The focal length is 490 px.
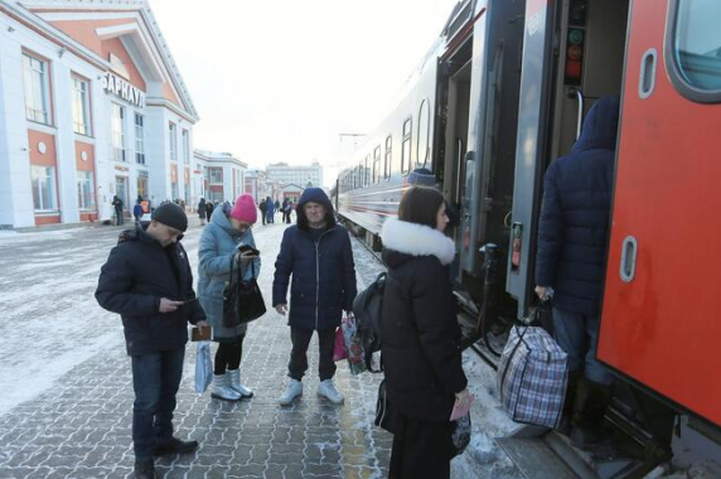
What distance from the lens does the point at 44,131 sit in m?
23.5

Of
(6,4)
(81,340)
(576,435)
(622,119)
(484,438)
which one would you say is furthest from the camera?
(6,4)

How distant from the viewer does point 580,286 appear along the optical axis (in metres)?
2.72

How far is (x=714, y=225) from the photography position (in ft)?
5.56

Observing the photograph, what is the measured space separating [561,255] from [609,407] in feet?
3.92

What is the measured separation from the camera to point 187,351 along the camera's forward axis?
5.46m

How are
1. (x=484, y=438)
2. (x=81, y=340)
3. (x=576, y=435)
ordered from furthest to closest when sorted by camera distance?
(x=81, y=340) → (x=484, y=438) → (x=576, y=435)

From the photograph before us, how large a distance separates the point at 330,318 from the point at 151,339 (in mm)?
1446

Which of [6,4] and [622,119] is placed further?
[6,4]

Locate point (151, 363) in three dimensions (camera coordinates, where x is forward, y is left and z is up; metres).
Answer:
(2.95, 1.27, -0.76)

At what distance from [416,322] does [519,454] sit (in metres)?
1.31

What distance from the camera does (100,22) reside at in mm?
28837

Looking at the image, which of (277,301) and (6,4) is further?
(6,4)

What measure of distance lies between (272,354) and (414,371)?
11.3ft

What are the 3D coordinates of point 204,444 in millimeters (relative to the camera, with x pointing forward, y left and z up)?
(3423, 1107, -1459)

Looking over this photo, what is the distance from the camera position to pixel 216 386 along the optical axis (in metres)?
4.16

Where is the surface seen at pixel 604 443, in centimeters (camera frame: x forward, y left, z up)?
(278, -141, -118)

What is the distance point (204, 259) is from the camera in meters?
3.80

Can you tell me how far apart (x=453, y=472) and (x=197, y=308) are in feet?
6.60

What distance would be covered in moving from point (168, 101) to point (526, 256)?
4080 centimetres

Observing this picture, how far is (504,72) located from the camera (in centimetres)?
451

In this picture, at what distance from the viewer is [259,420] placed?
3809mm

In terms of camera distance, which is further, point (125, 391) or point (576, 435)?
point (125, 391)
